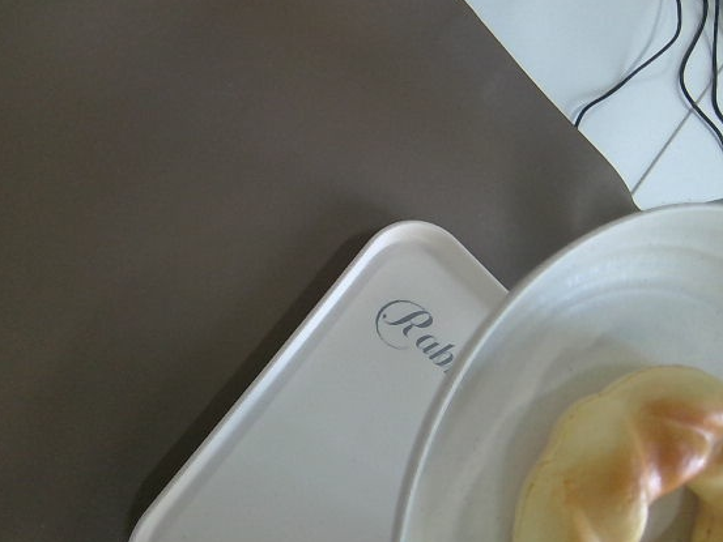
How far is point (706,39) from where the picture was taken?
576 mm.
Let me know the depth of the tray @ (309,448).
300 mm.
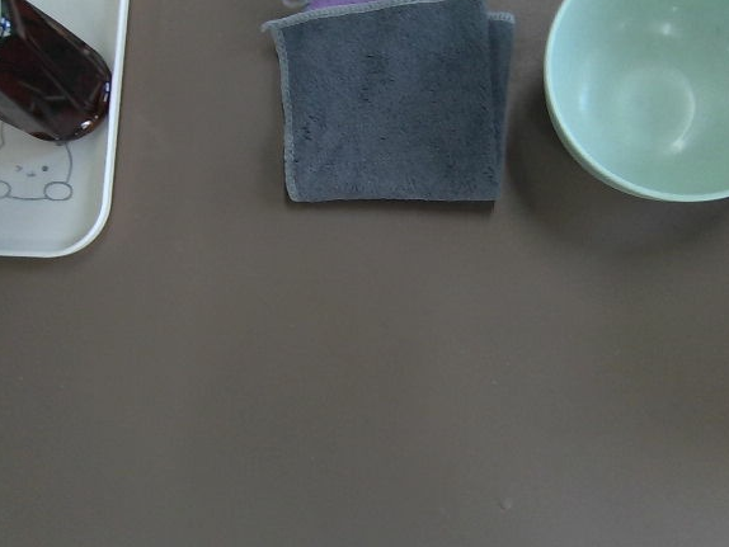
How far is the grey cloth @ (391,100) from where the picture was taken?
340 mm.
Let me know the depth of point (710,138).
311 mm.
